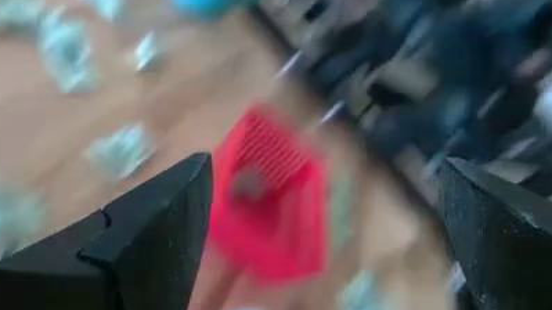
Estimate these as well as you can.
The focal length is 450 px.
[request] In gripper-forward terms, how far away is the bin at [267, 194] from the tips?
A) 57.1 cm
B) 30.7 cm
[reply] B)
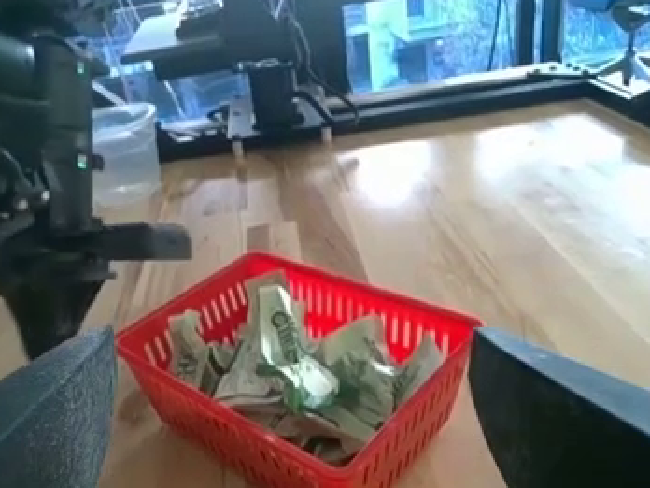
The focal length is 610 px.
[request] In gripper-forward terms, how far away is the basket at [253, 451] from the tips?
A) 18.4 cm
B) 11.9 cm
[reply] B)
